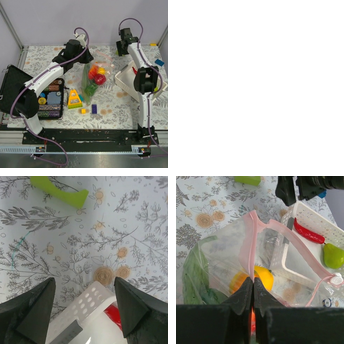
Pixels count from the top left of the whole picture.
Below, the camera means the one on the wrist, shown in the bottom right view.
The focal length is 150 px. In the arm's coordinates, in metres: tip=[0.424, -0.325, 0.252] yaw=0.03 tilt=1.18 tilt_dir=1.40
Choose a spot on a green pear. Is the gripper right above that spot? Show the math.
Green pear: pixel (334, 256)
Where the gripper would land: (209, 292)
Gap right in the image ≈ 0.389 m
Gap up in the image ≈ 0.125 m
Image right, in the arm's axes = (cos(yaw), sin(yaw)) = (cos(0.03), sin(0.03)) = (1.000, 0.030)
Image up, in the arm's axes = (-sin(yaw), cos(yaw)) = (-0.030, 1.000)
Move = gap right × image right + gap up × image up = 0.389 × (1.000, 0.030) + 0.125 × (-0.030, 1.000) = (0.385, 0.137) m
Goal = tip + move = (0.424, -0.325) + (0.385, 0.137) = (0.809, -0.188) m
Length of the move = √(0.385² + 0.137²) = 0.409 m
Lined up (within 0.02 m)? 0.409 ≥ 0.02, so no
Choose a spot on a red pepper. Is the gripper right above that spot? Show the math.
Red pepper: pixel (309, 233)
Where the gripper would land: (209, 292)
Gap right in the image ≈ 0.302 m
Gap up in the image ≈ 0.198 m
Image right, in the arm's axes = (cos(yaw), sin(yaw)) = (cos(0.03), sin(0.03)) = (1.000, 0.030)
Image up, in the arm's axes = (-sin(yaw), cos(yaw)) = (-0.030, 1.000)
Move = gap right × image right + gap up × image up = 0.302 × (1.000, 0.030) + 0.198 × (-0.030, 1.000) = (0.296, 0.207) m
Goal = tip + move = (0.424, -0.325) + (0.296, 0.207) = (0.720, -0.118) m
Length of the move = √(0.296² + 0.207²) = 0.361 m
Lined up (within 0.02 m)? 0.361 ≥ 0.02, so no
